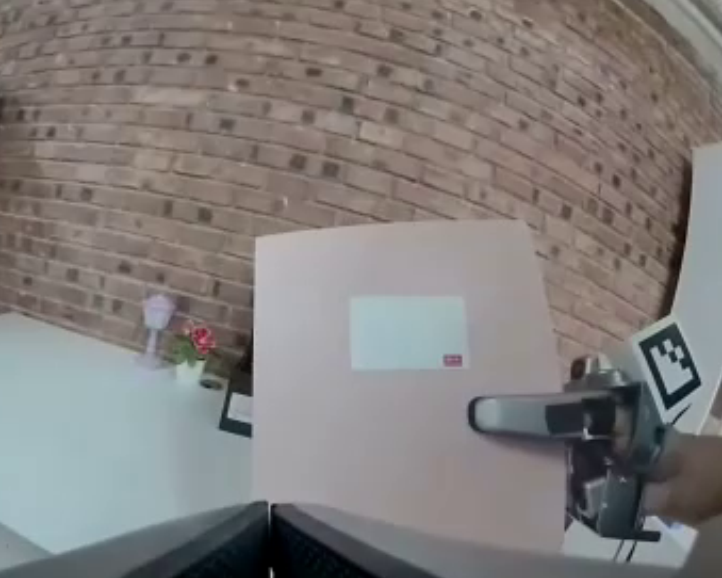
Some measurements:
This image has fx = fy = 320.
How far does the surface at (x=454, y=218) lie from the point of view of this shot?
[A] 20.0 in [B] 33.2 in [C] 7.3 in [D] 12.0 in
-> [B] 33.2 in
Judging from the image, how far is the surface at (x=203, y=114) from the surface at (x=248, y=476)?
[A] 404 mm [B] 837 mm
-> [B] 837 mm
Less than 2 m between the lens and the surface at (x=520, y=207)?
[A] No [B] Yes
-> [B] Yes
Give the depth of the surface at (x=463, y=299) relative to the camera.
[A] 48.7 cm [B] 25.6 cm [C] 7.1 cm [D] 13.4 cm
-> [B] 25.6 cm
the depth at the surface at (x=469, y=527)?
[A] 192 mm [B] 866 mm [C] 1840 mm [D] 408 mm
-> [A] 192 mm
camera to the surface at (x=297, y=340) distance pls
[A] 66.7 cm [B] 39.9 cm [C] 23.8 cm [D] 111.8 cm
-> [C] 23.8 cm
